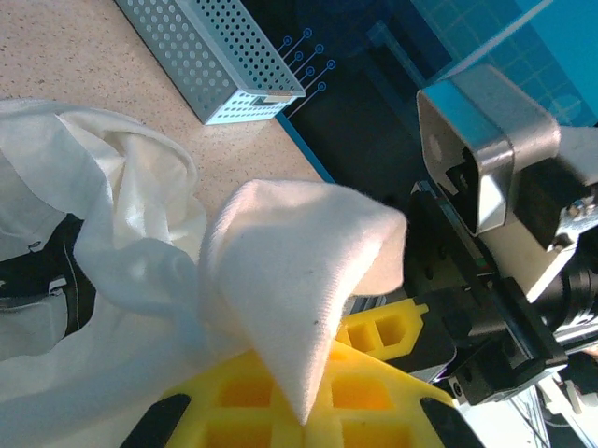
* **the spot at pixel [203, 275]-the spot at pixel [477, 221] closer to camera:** The spot at pixel [203, 275]
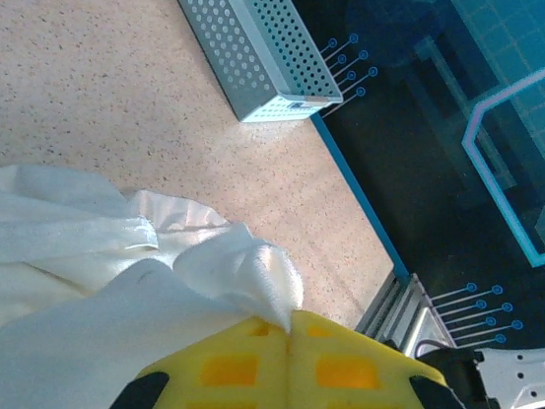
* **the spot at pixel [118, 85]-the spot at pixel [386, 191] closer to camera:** The spot at pixel [118, 85]
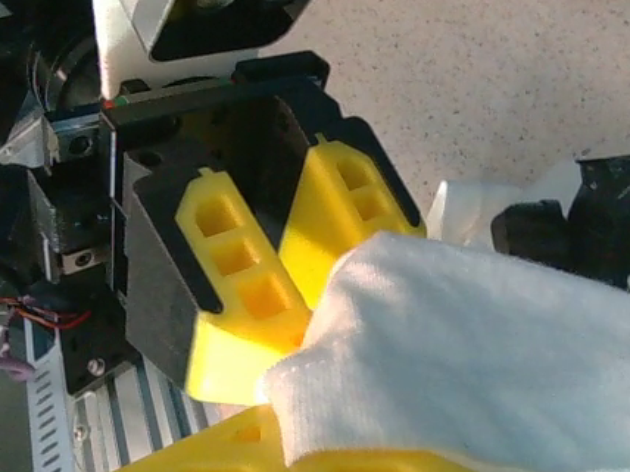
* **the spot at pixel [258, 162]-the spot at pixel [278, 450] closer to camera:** The spot at pixel [278, 450]
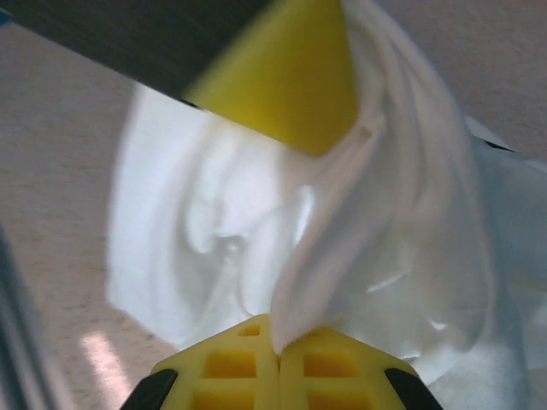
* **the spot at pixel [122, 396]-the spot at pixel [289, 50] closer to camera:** The spot at pixel [289, 50]
